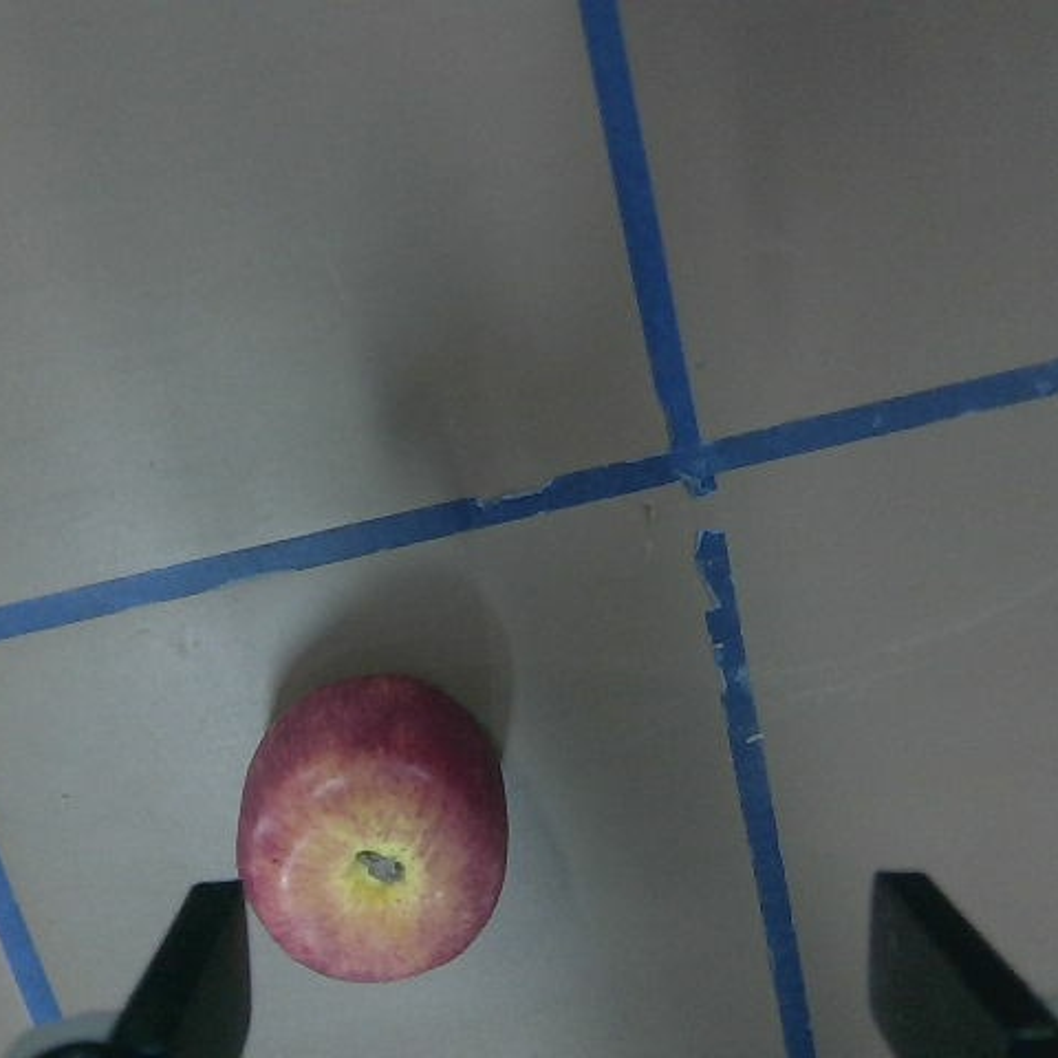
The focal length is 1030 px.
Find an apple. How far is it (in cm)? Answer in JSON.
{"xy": [371, 827], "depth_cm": 26.3}
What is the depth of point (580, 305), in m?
0.28
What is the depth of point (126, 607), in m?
0.30
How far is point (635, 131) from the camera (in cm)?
26.7
